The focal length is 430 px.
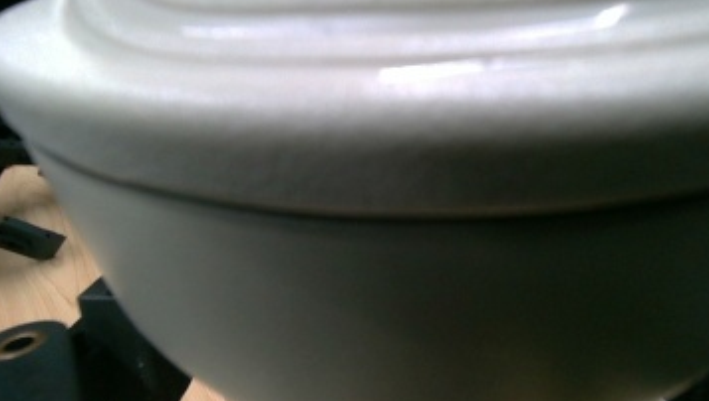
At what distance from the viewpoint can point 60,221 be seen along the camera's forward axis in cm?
36.5

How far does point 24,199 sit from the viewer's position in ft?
1.28

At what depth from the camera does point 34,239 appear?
0.31 m

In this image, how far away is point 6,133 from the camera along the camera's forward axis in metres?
0.35

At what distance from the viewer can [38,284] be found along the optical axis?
1.001ft

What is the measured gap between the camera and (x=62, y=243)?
1.060 feet

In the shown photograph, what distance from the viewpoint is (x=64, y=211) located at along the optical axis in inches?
14.80

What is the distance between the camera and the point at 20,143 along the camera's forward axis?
0.35 metres
